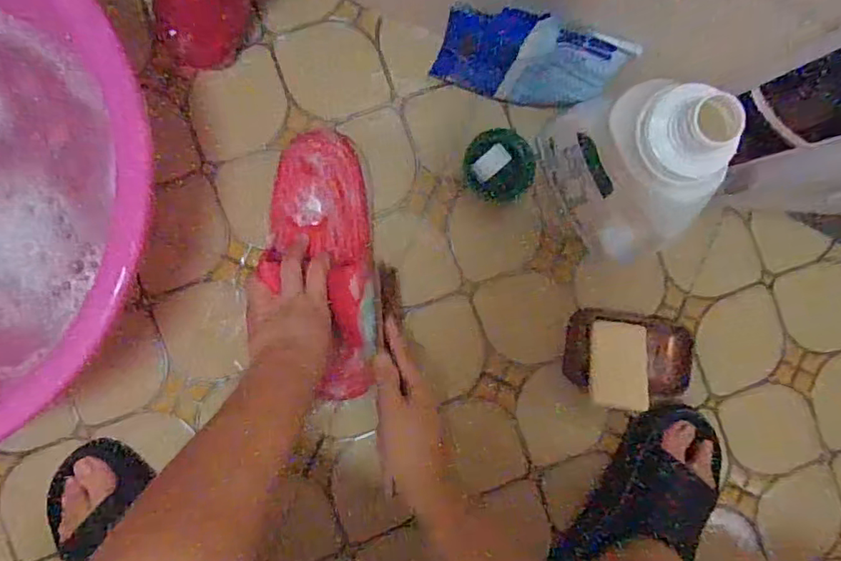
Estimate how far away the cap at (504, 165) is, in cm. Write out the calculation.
Endpoints: (499, 128), (499, 202)
Real size ≈ 7.5 cm
Apparent size = 202 - 128 = 74 px
Focal length ≈ 550 px
Depth = focal length · real size / apparent size = 550 · 7.5 / 74 = 55.7 cm
